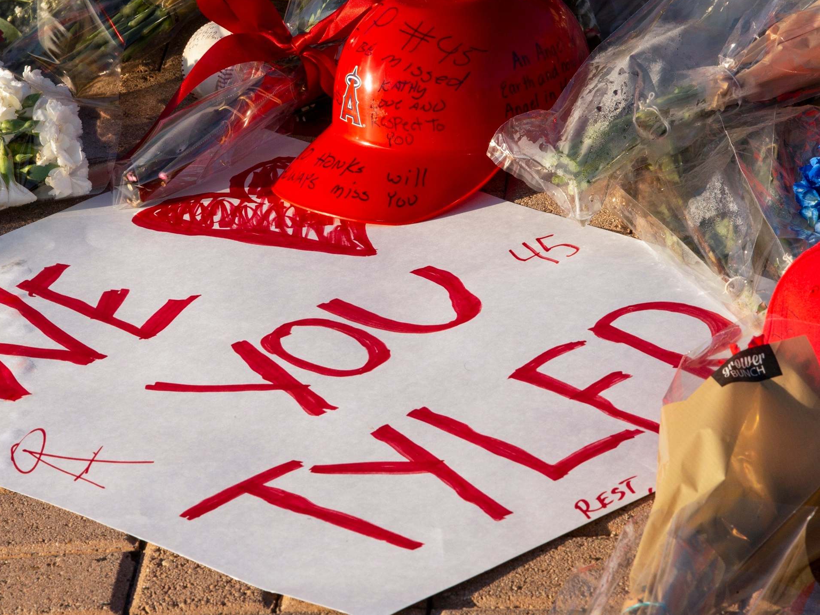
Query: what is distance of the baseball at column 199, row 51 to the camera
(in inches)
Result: roughly 56.2 inches
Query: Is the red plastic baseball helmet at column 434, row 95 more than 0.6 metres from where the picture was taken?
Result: yes
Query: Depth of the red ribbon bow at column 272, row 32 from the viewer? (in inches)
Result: roughly 52.4 inches
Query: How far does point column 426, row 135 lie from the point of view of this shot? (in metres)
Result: roughly 1.248 metres
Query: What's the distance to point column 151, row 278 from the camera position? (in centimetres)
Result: roughly 121.9 centimetres
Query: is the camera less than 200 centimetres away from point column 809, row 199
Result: yes
